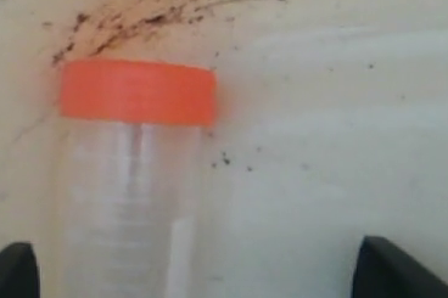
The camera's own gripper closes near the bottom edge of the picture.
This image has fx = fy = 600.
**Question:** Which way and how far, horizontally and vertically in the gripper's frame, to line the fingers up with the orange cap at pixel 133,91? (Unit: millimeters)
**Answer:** You'd move 13 millimeters to the left and 36 millimeters up.

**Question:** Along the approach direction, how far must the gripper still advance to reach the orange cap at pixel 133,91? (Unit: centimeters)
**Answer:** Around 1.3 centimeters forward.

